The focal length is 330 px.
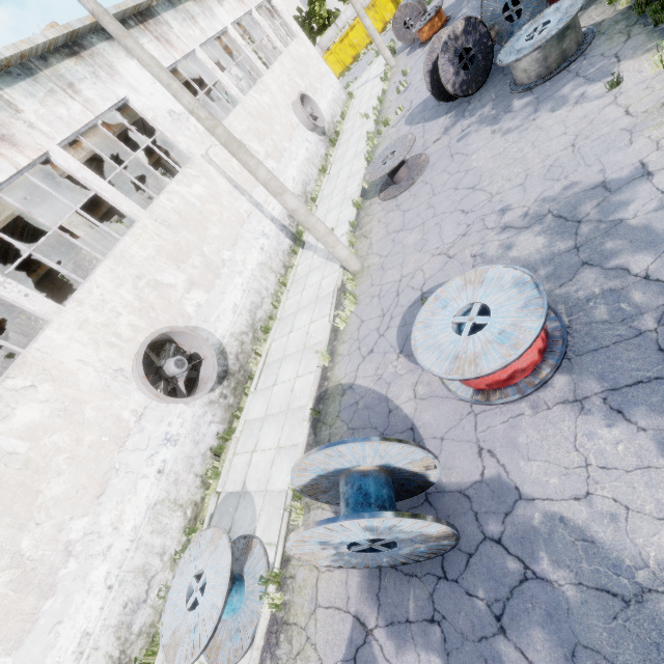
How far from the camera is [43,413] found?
7316 mm

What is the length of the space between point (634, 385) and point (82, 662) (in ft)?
35.2

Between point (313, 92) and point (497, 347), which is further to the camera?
point (313, 92)

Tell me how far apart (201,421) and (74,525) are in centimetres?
351

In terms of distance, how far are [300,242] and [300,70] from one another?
14.8 metres

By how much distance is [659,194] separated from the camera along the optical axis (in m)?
5.06

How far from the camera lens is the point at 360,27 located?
3381 cm

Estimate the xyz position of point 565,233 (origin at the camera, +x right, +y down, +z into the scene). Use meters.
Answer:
(4.10, -1.72, 5.82)

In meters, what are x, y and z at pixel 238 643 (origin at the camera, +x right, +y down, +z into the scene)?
(-1.65, 5.48, 5.84)

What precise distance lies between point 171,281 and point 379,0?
38.5 m

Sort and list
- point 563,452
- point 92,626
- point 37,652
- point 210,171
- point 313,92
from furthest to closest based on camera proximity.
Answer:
point 313,92
point 210,171
point 92,626
point 37,652
point 563,452

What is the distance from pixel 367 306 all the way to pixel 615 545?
6.46m

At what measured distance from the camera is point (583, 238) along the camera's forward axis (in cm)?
554

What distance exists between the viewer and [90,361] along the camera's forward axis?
27.1ft

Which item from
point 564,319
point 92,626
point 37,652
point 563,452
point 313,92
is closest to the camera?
point 563,452

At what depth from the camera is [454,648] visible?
3.83 metres

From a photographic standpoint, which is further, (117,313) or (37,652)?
(117,313)

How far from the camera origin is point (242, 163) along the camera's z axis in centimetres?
820

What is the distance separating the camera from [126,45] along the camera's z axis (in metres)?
6.68

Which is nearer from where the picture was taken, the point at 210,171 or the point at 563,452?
the point at 563,452

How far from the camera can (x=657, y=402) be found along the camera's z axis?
378 cm

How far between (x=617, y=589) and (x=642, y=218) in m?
4.99

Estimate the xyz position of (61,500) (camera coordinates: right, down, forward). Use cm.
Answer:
(-578, 360, 710)
